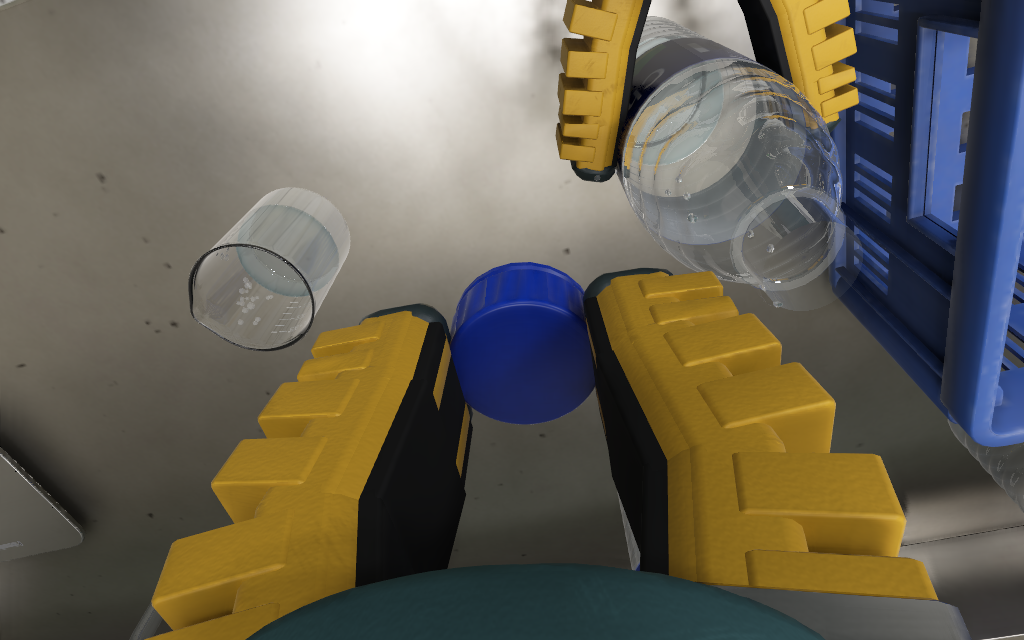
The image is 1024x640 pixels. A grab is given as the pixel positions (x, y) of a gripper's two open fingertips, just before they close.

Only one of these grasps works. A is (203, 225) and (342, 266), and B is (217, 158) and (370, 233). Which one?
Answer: A

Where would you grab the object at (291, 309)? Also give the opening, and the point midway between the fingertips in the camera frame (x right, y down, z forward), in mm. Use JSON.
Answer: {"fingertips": [[201, 231], [333, 317]], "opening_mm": 90, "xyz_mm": [-148, -27, 368]}

